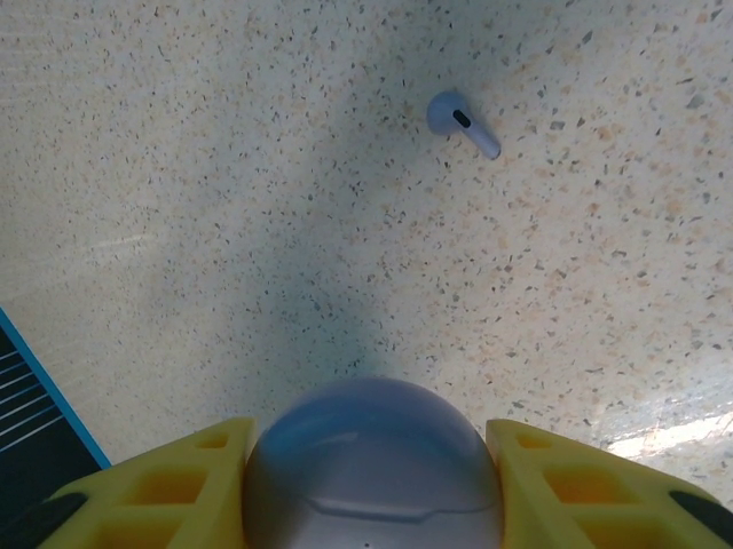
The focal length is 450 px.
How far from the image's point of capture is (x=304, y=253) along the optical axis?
248mm

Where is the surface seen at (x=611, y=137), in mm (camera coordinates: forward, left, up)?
(152, -83, 48)

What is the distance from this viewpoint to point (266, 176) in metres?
0.24

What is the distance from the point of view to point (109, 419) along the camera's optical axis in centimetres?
49.6

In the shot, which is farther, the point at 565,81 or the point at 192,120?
the point at 192,120

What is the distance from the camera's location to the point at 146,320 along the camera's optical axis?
37.2 cm

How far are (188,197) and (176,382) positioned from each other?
176mm

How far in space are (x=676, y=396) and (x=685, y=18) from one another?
0.13 meters

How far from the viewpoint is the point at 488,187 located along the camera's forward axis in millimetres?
181

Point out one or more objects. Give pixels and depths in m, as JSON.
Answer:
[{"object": "lavender earbuds", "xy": [462, 122], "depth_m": 0.164}]

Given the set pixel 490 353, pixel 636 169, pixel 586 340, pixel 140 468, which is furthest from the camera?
pixel 490 353

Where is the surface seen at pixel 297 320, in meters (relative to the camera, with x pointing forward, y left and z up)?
(0.270, 0.043, -0.025)

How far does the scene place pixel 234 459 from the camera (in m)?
0.07

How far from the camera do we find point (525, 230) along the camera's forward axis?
0.586 feet

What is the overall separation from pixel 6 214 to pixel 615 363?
552 millimetres

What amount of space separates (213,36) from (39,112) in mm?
216

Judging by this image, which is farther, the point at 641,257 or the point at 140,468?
the point at 641,257

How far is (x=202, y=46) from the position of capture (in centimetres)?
23.6
